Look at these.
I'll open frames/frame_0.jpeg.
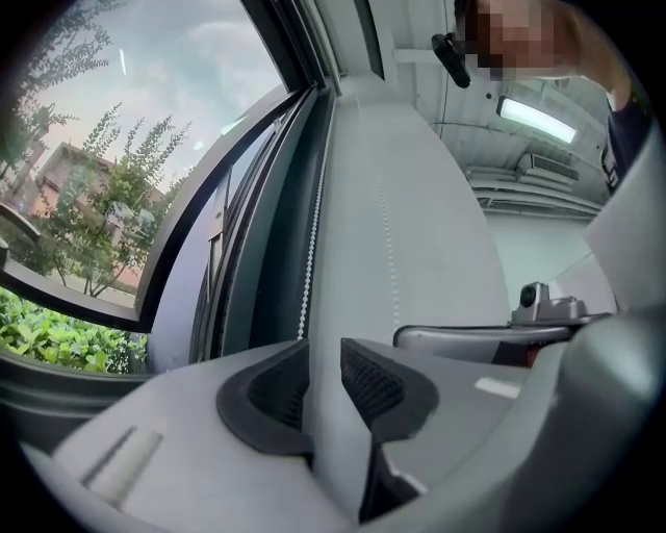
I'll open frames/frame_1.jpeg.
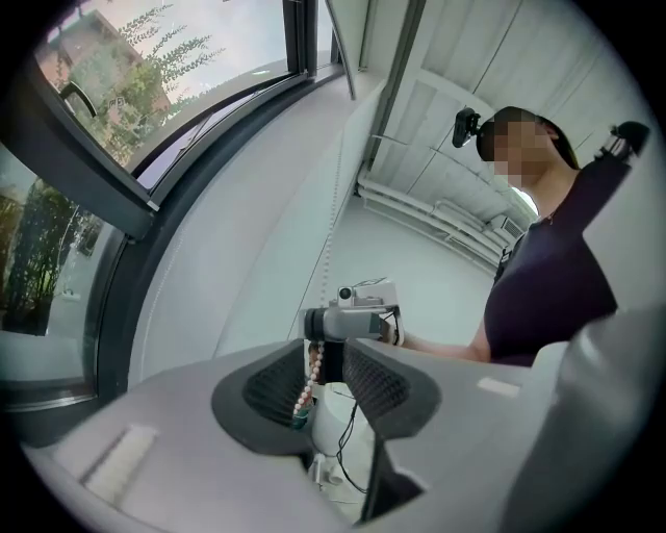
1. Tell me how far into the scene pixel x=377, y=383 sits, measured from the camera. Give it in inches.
Its depth is about 3.0 in.
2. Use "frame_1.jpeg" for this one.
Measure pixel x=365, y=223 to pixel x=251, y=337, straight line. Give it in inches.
78.4 in or so.
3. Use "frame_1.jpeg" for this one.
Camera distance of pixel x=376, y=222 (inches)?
It's 82.4 in away.
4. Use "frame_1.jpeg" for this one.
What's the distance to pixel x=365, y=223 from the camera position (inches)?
That's 81.7 in.
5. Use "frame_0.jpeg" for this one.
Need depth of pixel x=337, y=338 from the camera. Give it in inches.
About 6.3 in.
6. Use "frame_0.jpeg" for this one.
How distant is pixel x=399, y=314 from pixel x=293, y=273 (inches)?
Around 4.8 in.
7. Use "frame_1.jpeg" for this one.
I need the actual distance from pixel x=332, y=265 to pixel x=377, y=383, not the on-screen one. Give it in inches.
Somewhere around 71.9 in.
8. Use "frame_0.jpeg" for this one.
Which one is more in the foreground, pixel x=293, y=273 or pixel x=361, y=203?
Pixel x=293, y=273 is closer.
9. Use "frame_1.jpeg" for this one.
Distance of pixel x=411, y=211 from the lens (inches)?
It's 70.6 in away.
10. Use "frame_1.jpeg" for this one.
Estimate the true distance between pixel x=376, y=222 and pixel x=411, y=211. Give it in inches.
It's about 19.0 in.
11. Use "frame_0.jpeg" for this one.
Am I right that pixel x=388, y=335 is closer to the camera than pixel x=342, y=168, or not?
yes
